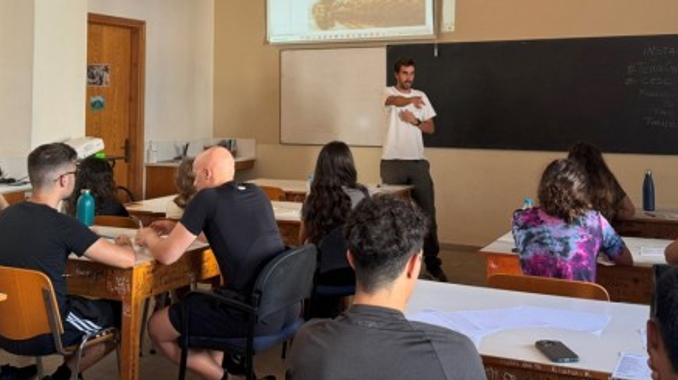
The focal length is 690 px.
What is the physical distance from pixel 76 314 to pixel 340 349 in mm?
1719

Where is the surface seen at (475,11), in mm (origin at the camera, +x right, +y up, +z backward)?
(1296, 1692, -6524)

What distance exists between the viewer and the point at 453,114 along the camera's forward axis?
21.8 ft

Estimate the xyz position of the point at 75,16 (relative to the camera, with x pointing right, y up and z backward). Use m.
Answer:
(-2.14, 1.41, -5.60)

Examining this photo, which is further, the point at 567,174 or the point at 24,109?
the point at 24,109

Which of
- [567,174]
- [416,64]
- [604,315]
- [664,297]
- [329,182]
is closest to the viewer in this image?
[664,297]

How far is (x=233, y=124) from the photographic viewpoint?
7.73m

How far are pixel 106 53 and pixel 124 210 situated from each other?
111 inches

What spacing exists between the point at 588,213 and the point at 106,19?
5.12m

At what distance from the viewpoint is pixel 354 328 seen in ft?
4.70

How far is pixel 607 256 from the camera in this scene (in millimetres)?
2921

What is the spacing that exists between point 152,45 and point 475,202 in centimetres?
356

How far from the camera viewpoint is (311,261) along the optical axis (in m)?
2.86

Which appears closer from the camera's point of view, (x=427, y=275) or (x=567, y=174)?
(x=567, y=174)

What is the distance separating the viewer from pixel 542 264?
2705 mm

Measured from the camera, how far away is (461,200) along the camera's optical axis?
22.0ft

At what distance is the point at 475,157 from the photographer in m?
6.60

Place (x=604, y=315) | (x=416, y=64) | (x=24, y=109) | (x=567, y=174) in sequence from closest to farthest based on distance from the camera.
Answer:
1. (x=604, y=315)
2. (x=567, y=174)
3. (x=24, y=109)
4. (x=416, y=64)

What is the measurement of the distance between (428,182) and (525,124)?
1.24 meters

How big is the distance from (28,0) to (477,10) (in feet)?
12.8

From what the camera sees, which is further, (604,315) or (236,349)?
(236,349)

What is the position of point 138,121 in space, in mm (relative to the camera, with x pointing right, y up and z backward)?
(-1979, 677, -6857)

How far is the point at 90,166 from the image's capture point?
4043 millimetres
